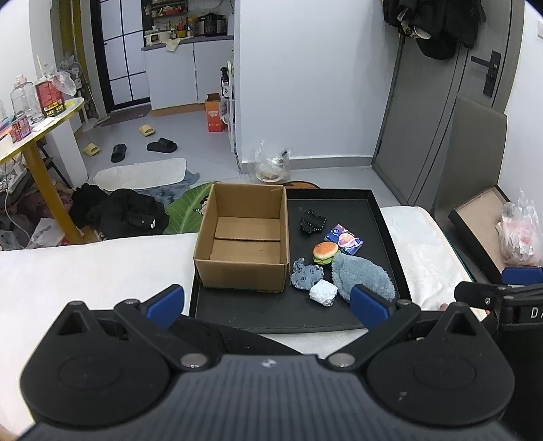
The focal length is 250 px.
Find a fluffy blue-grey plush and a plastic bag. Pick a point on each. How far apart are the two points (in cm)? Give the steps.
Fluffy blue-grey plush: pixel (349, 270), depth ~ 43.7 cm
Plastic bag: pixel (268, 166), depth ~ 138.0 cm
Gap across the image ~ 43.8 cm
Depth gap = 138.0 - 43.7 = 94.3 cm
Total distance = sqrt(gap across the image**2 + depth gap**2) = sqrt(43.8**2 + 94.3**2) = 104.0 cm
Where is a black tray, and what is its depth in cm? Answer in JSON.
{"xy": [289, 311], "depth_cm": 43.1}
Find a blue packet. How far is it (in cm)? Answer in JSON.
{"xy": [349, 244], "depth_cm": 51.5}
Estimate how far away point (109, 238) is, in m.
0.98
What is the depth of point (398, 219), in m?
0.59
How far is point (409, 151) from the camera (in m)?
1.25
